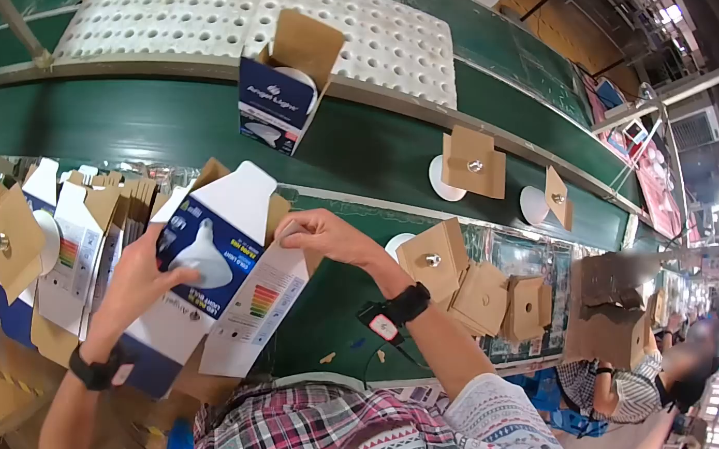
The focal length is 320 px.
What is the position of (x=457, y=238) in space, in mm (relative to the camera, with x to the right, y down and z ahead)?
(208, 27, 651)

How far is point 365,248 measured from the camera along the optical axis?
401 millimetres

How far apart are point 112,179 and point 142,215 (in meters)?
0.104

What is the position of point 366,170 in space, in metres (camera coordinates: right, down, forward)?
(0.016, -0.119, 0.704)

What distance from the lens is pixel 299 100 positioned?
1.448 ft

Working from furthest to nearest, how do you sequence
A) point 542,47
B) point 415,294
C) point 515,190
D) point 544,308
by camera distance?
point 542,47 → point 515,190 → point 544,308 → point 415,294

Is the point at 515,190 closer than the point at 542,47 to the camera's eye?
Yes

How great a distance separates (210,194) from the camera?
352 millimetres

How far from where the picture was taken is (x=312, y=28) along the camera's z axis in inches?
17.50

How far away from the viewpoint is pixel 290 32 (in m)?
0.449

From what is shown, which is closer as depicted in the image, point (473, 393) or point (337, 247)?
point (473, 393)

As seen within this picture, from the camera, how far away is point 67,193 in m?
0.371

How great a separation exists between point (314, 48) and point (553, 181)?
0.714 meters

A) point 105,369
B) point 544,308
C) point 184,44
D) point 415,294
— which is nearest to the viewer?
point 105,369

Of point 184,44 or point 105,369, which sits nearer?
point 105,369

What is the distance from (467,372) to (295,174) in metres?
0.494

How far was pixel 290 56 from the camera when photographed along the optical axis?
501mm

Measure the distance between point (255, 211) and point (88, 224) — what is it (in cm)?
31.5

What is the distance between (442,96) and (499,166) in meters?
0.236

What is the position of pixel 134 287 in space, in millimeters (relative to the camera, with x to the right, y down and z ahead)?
(-231, 65, 267)

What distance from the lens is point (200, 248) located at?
0.351 m

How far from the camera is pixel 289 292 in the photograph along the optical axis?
45.9 cm

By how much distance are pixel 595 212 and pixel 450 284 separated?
862mm
